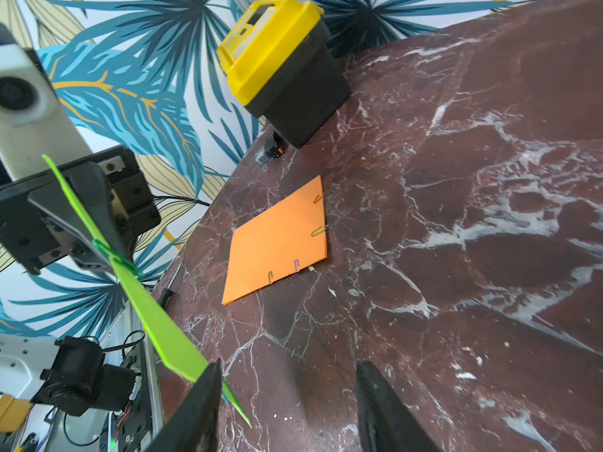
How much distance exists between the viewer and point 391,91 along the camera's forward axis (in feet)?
1.402

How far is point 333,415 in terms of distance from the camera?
25.3 centimetres

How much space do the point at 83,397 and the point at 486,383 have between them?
514mm

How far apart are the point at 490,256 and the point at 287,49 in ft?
1.220

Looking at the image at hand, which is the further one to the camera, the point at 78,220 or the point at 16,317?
the point at 16,317

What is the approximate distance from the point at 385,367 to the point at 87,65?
74.8cm

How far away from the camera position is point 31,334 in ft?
2.039

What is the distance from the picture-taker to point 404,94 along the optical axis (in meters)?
0.406

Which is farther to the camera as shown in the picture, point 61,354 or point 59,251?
point 61,354

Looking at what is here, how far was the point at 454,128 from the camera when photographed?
32.1 cm

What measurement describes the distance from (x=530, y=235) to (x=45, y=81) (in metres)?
0.352

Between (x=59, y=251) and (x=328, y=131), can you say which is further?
(x=328, y=131)

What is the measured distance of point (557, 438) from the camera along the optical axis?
0.557 feet

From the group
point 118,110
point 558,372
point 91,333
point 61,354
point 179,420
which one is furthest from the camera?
point 91,333

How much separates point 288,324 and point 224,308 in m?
0.149

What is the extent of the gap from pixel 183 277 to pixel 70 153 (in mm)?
438

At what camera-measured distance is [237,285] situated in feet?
1.435

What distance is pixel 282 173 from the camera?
523 millimetres

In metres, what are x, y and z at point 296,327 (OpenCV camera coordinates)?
(-0.008, 0.115, 0.327)

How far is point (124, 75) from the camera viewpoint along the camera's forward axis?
0.580m

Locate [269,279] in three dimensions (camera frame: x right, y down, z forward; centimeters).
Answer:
(-4.8, 7.4, 39.4)

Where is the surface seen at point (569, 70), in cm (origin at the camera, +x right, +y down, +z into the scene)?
(25.6, -13.9, 27.0)

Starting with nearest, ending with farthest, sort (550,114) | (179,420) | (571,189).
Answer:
(179,420) < (571,189) < (550,114)
